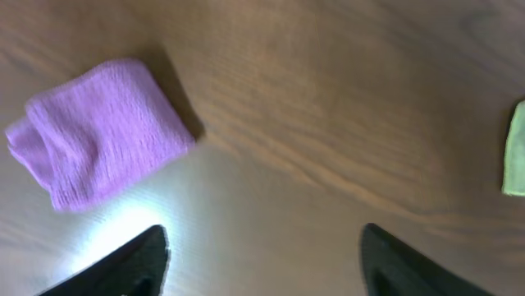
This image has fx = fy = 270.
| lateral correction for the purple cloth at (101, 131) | left |
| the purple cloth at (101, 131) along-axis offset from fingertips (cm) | 17.0 |
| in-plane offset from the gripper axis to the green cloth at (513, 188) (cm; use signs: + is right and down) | (31.8, 11.5) |
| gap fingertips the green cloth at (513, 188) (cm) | 39.9 |
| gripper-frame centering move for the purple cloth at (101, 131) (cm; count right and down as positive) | (-15.7, 2.4) |
